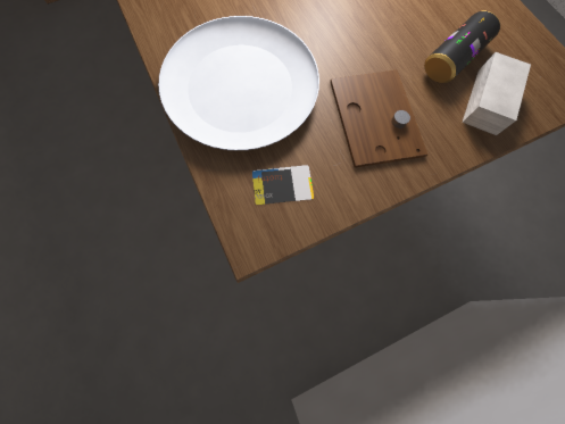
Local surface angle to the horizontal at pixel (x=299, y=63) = 25°
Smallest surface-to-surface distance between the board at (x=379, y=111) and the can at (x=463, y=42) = 0.043 m
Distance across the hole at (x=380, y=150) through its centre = 0.016 m
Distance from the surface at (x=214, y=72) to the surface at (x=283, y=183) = 0.227 m
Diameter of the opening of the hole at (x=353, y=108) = 0.022 m
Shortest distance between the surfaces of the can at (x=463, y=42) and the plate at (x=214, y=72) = 0.177 m
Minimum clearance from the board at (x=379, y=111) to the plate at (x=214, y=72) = 0.028 m
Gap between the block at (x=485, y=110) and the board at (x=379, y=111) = 0.077 m
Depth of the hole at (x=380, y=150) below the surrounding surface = 0.003 m
